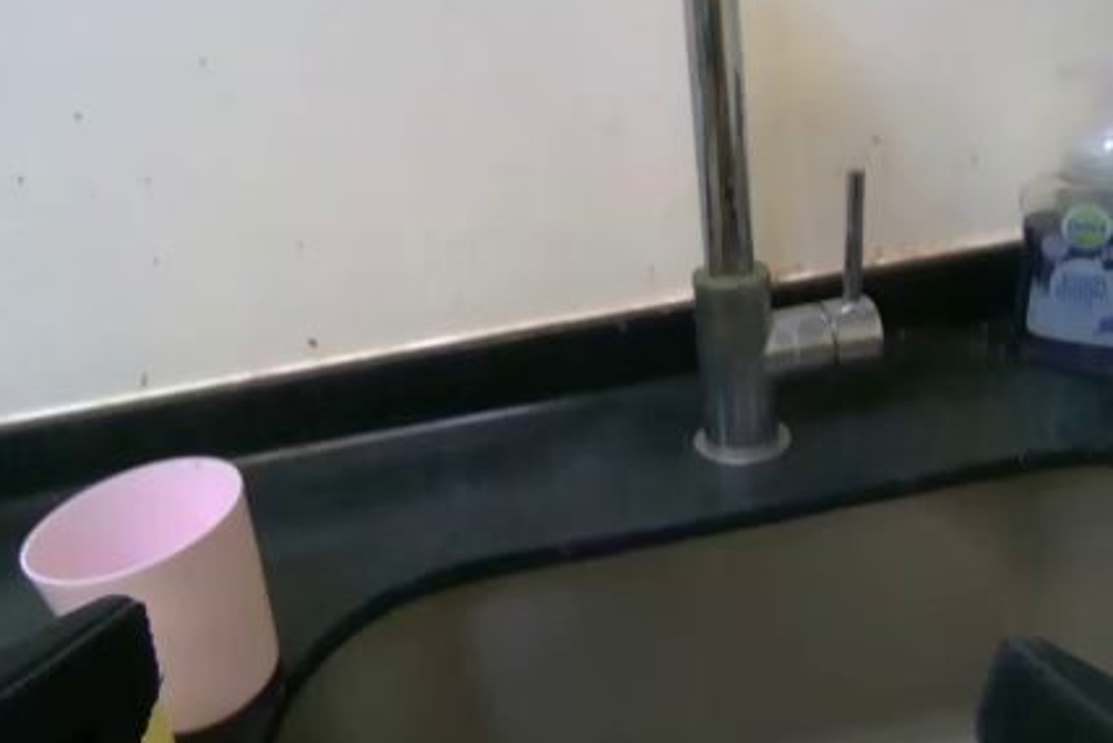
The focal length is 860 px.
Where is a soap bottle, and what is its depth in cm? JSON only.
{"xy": [1106, 212], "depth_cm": 45.9}
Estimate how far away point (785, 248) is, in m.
0.530
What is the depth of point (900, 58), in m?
0.494
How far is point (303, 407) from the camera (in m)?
0.520
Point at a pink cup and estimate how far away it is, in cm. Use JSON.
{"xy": [162, 561], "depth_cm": 29.4}
